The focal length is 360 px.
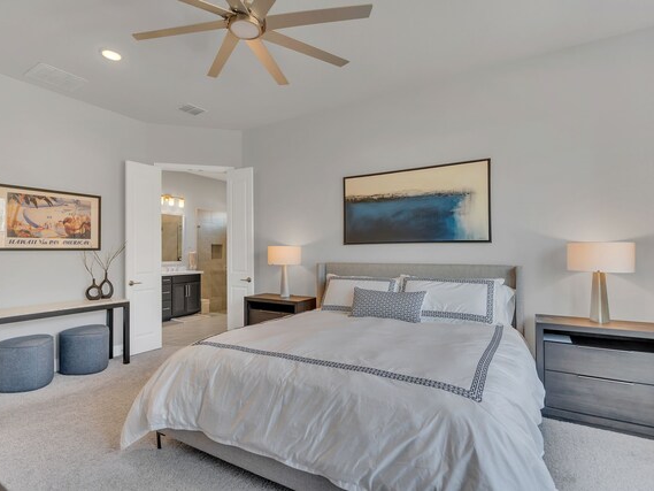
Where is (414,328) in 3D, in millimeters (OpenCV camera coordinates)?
(647, 613, 2675)

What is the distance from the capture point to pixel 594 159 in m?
3.00

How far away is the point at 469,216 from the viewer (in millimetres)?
3506

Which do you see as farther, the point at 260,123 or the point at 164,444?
the point at 260,123

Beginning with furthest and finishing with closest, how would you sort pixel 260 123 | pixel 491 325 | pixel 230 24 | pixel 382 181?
pixel 260 123 → pixel 382 181 → pixel 491 325 → pixel 230 24

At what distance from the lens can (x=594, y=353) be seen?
8.43 feet

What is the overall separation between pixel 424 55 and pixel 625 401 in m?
3.04

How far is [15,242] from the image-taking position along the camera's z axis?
3.49 meters

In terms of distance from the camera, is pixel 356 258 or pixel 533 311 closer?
pixel 533 311

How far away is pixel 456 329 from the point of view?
2.65 metres

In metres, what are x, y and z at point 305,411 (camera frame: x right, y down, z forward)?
(-0.10, 0.77, 1.68)

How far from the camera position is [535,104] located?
127 inches

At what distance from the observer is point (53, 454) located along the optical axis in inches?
86.9

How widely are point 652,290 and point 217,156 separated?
4.84m

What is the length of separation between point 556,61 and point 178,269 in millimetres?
6570

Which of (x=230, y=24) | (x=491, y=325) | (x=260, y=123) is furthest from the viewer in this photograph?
(x=260, y=123)

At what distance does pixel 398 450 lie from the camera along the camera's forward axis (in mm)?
1430

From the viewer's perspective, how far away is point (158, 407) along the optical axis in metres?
2.04

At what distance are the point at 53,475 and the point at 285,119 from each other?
13.4ft

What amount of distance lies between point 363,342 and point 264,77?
2.71 m

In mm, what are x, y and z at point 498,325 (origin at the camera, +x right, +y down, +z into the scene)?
(1309, 615, 2769)

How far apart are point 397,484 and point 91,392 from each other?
2.99m

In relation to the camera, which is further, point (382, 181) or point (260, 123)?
point (260, 123)
